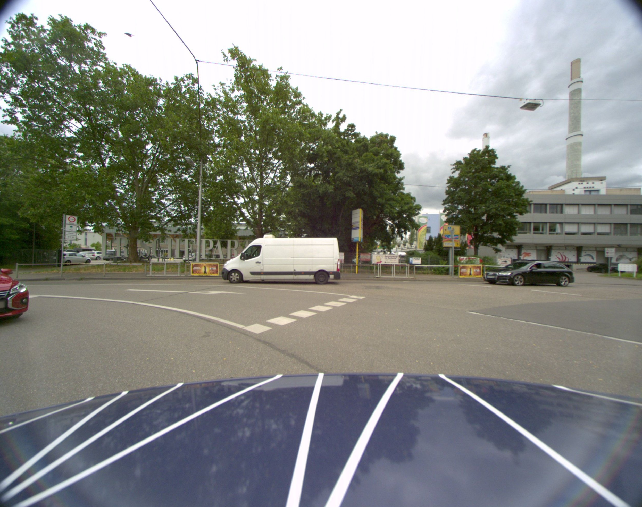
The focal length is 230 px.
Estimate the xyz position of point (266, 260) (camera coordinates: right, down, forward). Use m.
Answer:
(-2.70, 0.36, 11.70)

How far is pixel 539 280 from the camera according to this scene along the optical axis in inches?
499

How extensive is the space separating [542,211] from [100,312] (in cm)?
5969

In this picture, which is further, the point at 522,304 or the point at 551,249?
the point at 551,249

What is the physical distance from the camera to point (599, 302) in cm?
873

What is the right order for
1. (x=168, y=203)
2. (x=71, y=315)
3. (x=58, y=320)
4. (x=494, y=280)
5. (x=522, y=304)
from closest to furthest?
(x=58, y=320), (x=71, y=315), (x=522, y=304), (x=494, y=280), (x=168, y=203)

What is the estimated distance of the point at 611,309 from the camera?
7.48m

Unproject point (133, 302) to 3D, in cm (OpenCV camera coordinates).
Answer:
(-602, 157, 753)

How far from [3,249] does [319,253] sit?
3226cm

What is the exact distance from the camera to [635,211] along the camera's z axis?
126ft

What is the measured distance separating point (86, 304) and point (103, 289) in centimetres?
424

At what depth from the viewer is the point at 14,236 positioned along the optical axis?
863 inches

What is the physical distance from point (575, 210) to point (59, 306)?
59966 millimetres

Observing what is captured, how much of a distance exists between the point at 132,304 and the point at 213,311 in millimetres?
2863

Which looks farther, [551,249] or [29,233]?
[551,249]

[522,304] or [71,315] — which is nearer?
[71,315]

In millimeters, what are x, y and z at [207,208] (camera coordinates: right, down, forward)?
(-12843, -5129, 26621)

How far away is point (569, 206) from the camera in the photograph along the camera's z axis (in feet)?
127

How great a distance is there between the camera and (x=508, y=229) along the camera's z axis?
2243 centimetres

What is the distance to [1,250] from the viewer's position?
25.8 metres

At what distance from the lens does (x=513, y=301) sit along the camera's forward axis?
856 centimetres

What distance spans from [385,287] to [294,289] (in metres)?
4.82

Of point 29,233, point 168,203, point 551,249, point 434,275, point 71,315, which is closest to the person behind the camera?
point 71,315
